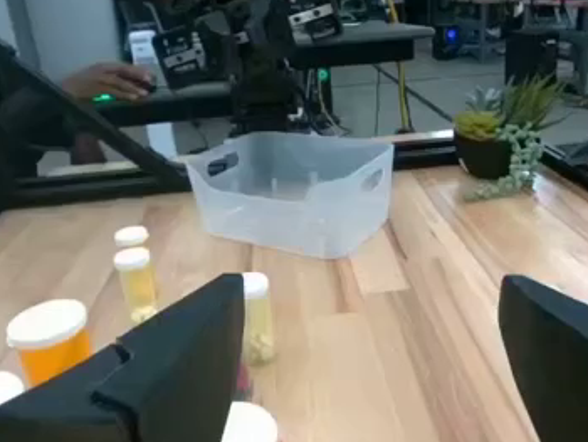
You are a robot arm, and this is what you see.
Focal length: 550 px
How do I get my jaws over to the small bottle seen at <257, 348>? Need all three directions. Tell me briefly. It's 6.0 cm left, 17.7 cm down and 23.0 cm forward.
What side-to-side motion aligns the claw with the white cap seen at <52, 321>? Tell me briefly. Roughly 18.4 cm left.
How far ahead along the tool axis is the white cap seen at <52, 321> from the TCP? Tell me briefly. I'd say 19.8 cm.
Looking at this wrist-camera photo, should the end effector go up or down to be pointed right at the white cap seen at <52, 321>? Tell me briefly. Down, toward the white cap seen at <52, 321>.
